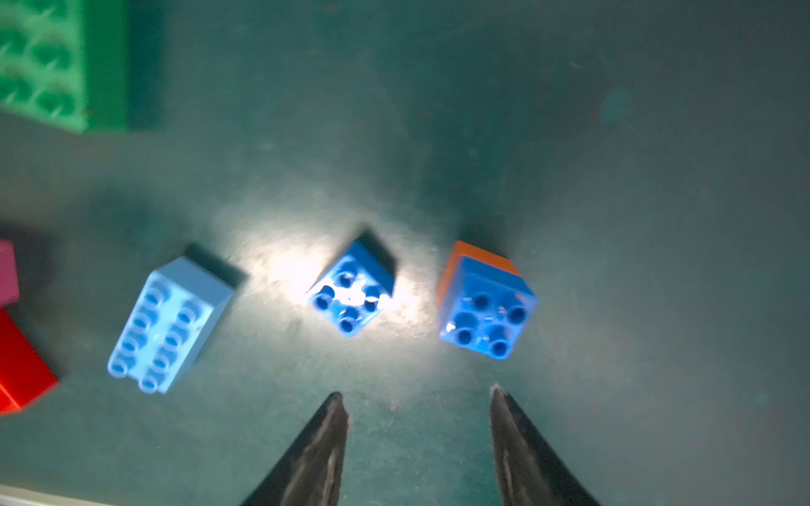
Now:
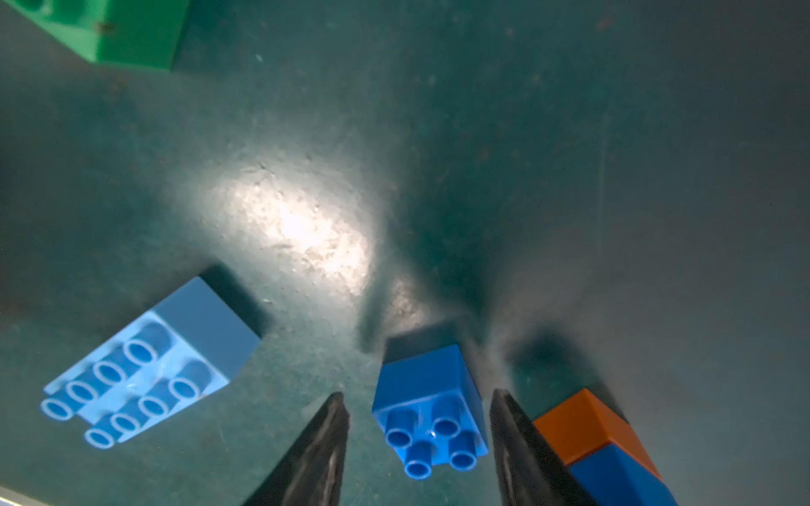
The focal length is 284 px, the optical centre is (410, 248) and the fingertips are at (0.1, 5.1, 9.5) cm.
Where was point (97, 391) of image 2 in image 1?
[135, 341]
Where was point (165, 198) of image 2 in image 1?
[149, 209]
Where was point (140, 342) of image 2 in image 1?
[149, 290]
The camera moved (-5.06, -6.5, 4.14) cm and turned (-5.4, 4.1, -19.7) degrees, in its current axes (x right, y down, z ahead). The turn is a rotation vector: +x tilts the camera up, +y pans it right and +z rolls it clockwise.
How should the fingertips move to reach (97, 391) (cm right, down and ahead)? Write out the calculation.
In image 1: (135, 341)
Lens distortion: small
With the camera's turn undone = (135, 341) rotated by (5.4, -4.1, 19.7) degrees = (84, 212)
Disparity in y = 212 - 391 = -179 px
Pixels from centre = 212 - 248 = -36 px
Depth = (focal length * move down - pixels from centre * move ahead) / disparity = (284 * (-6.5) - (-36) * 4.14) / (-179) = (-1846 - (-149.04)) / (-179) = -1696.96 / (-179) = 9.5 cm
Right of the camera: about -10.5 cm
Down from the camera: about 4.5 cm
From the fingertips = (right, down, depth) - fingertips = (-10.5, 4.5, 9.5) - (0.1, 5.1, 9.5) = (-10.6, -0.6, 0.0) cm
Between the fingers? no
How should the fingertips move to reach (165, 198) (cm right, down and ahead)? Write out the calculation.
In image 1: (149, 209)
Lens distortion: small
With the camera's turn undone = (149, 209) rotated by (5.4, -4.1, 19.7) degrees = (136, 78)
Disparity in y = 78 - 198 = -120 px
Pixels from centre = 78 - 248 = -170 px
Depth = (focal length * move down - pixels from centre * move ahead) / disparity = (284 * (-6.5) - (-170) * 4.14) / (-120) = (-1846 - (-703.8)) / (-120) = -1142.2 / (-120) = 9.5 cm
Right of the camera = (x - centre x) * depth / focal length = (165 - 410) * 9.5 / 284 = -8.2 cm
Down from the camera = (y - centre y) * depth / focal length = (198 - 248) * 9.5 / 284 = -1.7 cm
From the fingertips = (right, down, depth) - fingertips = (-8.2, -1.7, 9.5) - (0.1, 5.1, 9.5) = (-8.3, -6.8, 0.0) cm
Between the fingers? no
